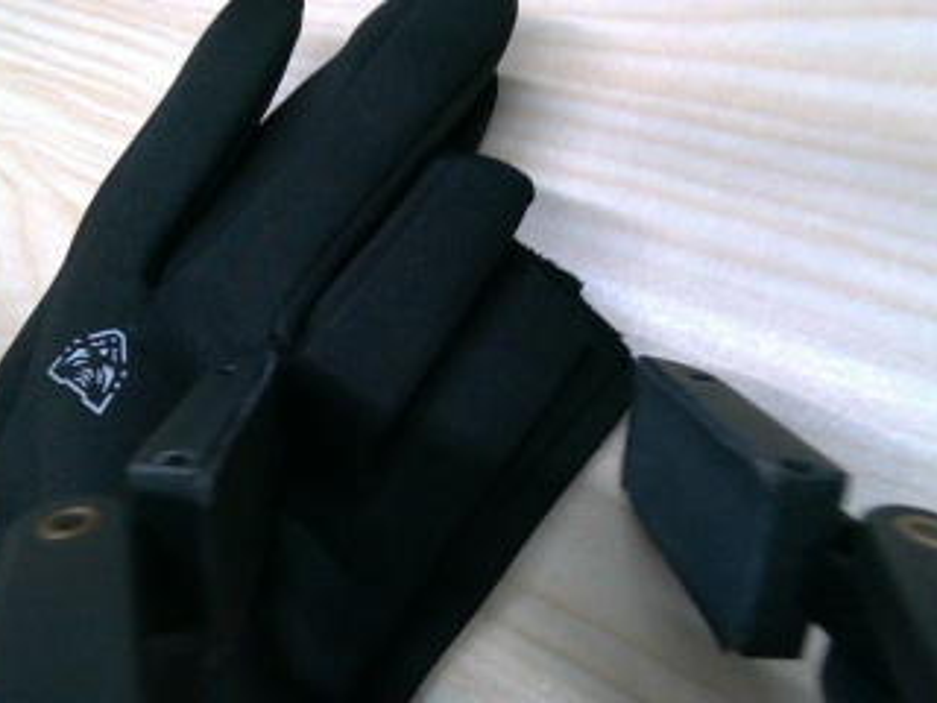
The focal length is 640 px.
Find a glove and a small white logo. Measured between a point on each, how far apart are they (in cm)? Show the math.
Glove: pixel (300, 232), depth ≈ 9.8 cm
Small white logo: pixel (89, 367), depth ≈ 9.9 cm
Difference across the image ≈ 3.9 cm
Depth difference = 9.9 - 9.8 = 0.1 cm
Total distance = sqrt(difference across the image^2 + depth difference^2) = sqrt(3.9^2 + 0.1^2) = 3.9 cm
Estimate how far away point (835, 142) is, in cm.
11.4
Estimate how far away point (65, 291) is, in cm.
10.3
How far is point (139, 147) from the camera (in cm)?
10.5
